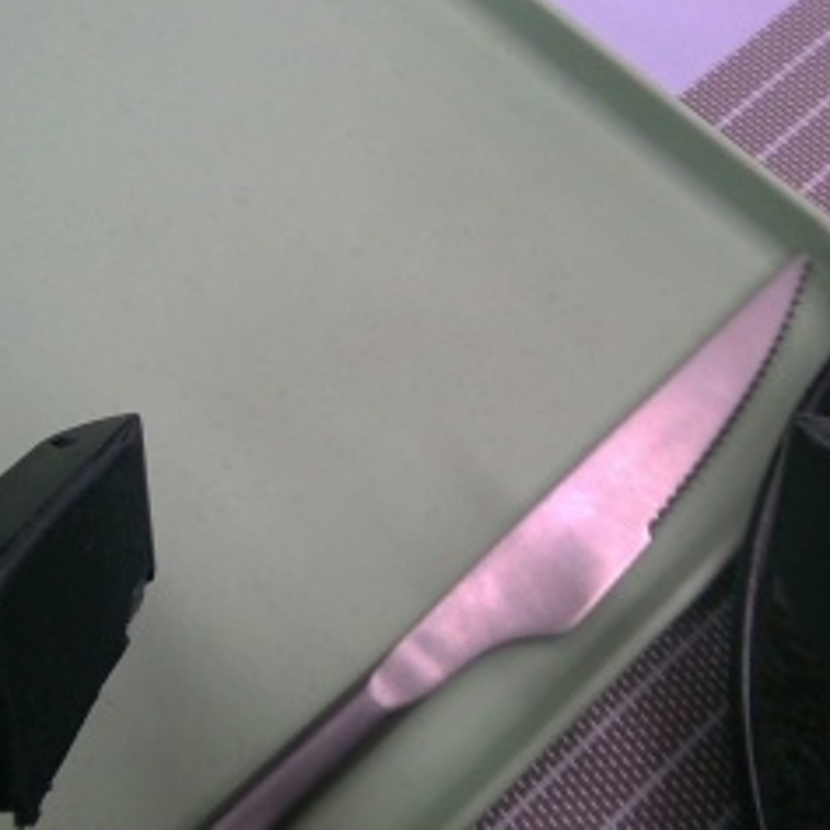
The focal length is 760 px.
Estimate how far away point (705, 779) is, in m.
0.141
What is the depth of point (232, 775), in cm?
14.3
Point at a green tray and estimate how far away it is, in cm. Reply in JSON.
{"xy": [82, 201], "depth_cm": 18.4}
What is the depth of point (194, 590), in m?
0.155
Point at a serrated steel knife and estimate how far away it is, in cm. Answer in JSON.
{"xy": [593, 516], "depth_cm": 15.2}
